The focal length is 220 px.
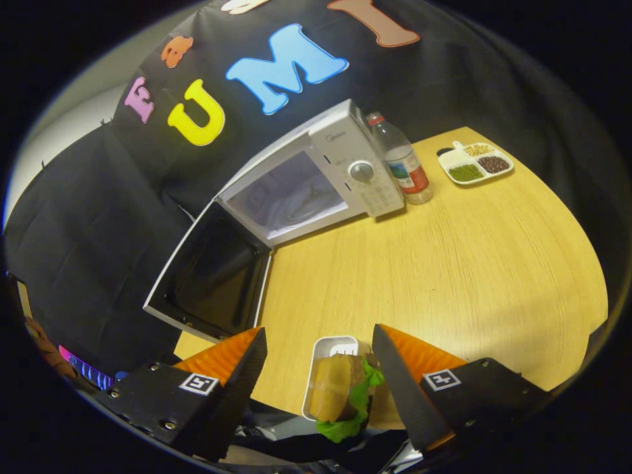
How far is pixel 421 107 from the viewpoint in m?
0.466

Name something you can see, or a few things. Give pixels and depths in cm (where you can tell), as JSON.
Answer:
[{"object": "white microwave", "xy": [346, 164], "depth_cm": 34.6}, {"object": "worktop", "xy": [419, 263], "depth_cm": 31.3}, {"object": "clear bottle", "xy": [402, 161]}, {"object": "white divided tray", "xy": [475, 162], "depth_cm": 35.2}, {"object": "white container", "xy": [334, 345], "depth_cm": 29.3}]

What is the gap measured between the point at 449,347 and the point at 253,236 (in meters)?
0.519

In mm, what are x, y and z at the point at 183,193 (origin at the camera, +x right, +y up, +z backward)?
(-749, 287, -1034)

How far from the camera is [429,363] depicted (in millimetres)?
77

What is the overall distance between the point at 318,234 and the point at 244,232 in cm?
19.2

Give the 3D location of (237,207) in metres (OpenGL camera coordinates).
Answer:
(-0.200, 0.089, -0.525)

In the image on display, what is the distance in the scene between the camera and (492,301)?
19.8 cm

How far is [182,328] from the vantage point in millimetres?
286

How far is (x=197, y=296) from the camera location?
0.341 meters

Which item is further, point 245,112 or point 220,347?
point 245,112

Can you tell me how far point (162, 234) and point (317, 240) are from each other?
3.253 feet

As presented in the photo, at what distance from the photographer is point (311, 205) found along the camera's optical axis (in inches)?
21.83

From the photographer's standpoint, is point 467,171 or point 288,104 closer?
point 467,171

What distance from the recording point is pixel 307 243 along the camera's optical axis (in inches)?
20.87

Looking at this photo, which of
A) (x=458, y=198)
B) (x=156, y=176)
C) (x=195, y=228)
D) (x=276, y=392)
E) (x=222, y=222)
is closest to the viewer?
(x=276, y=392)

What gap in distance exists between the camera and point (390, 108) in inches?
19.72

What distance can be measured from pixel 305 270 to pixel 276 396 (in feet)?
1.016
